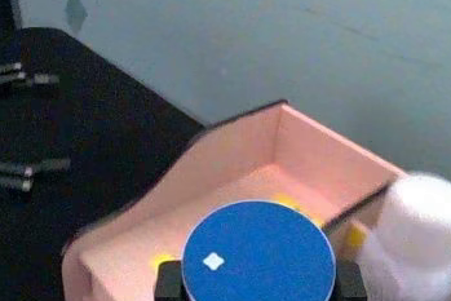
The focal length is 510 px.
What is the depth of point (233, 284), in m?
0.148
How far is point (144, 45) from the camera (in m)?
0.679
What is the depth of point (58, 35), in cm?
81.2
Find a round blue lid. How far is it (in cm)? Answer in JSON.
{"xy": [259, 262], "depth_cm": 15.2}
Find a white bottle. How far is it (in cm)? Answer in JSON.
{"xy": [409, 255], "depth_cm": 21.4}
